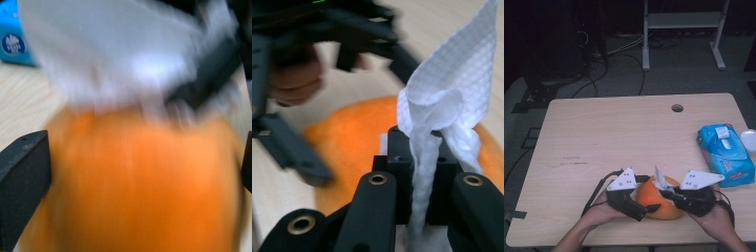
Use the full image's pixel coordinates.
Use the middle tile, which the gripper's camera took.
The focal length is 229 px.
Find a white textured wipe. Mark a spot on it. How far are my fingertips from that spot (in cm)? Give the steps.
Where the fingertips would meet: pixel (407, 143), depth ≈ 11.2 cm
White textured wipe: pixel (450, 100), depth ≈ 9.5 cm
Ahead = object depth − fingertip depth = 9.5 − 11.2 = -1.7 cm
Right of the fingertips ≈ 1.7 cm
Down from the fingertips ≈ -1.9 cm
Total distance = √(ahead² + right² + down²) = √((-1.7)² + 1.7² + (-1.9)²) = 3.1 cm
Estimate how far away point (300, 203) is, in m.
0.200
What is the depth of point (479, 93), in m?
0.096
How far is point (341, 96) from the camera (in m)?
0.290
